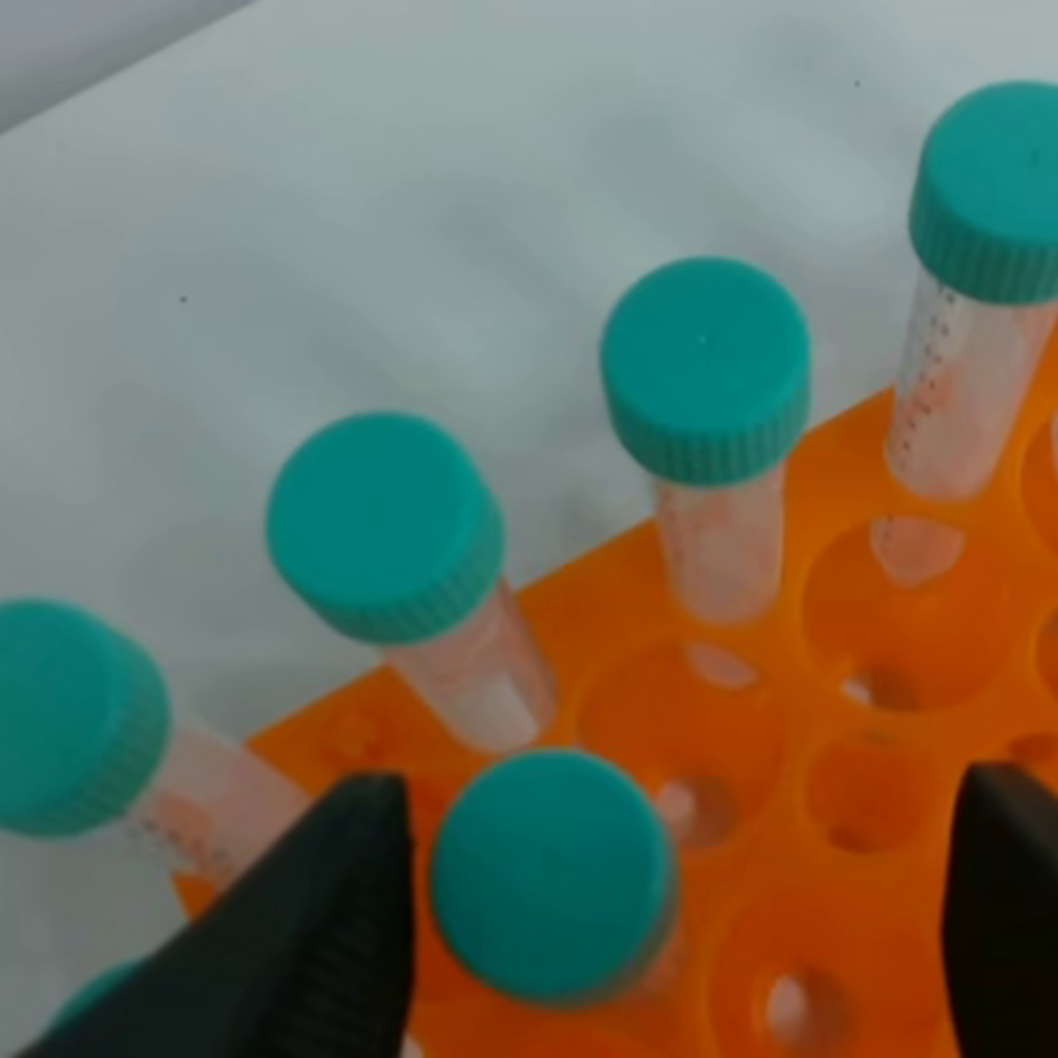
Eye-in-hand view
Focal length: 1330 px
The width across the teal-capped test tube works out to 2.0 centimeters.
The distance between the lens and the teal-capped test tube is 10.5 centimeters.
